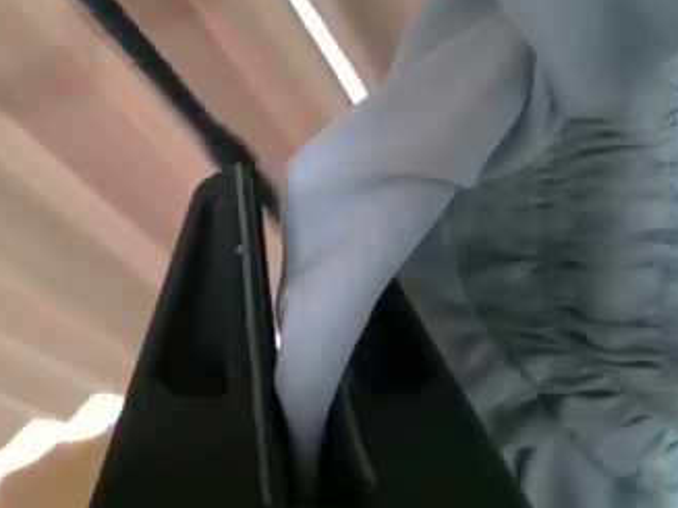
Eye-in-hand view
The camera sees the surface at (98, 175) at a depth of 0.926 meters.
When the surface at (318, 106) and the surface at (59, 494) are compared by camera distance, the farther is the surface at (59, 494).
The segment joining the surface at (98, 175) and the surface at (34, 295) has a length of 0.293 meters.
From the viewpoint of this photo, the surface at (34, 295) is 1.076 meters away.
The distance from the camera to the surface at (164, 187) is 0.983 meters.
